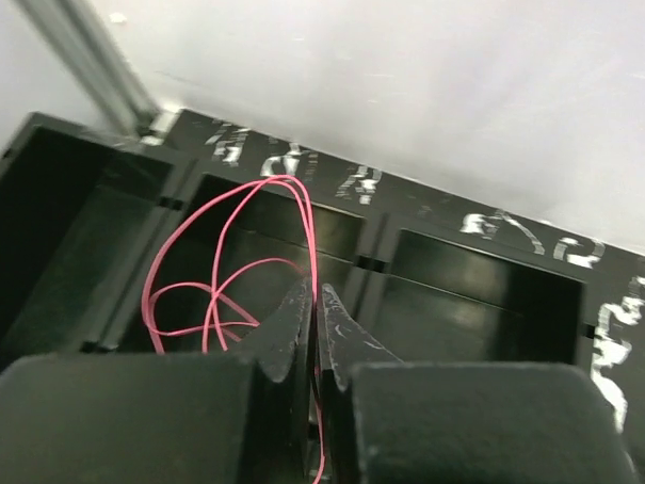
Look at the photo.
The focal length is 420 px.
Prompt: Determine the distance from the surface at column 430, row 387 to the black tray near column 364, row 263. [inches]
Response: 7.6 in

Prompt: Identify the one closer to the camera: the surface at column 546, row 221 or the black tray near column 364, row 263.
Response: the black tray near column 364, row 263

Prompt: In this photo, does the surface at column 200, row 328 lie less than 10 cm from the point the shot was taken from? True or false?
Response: false

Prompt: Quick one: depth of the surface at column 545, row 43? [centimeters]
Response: 18.7 cm

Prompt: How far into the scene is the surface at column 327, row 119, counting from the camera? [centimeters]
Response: 30.3 cm

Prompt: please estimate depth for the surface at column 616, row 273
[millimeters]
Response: 300 mm

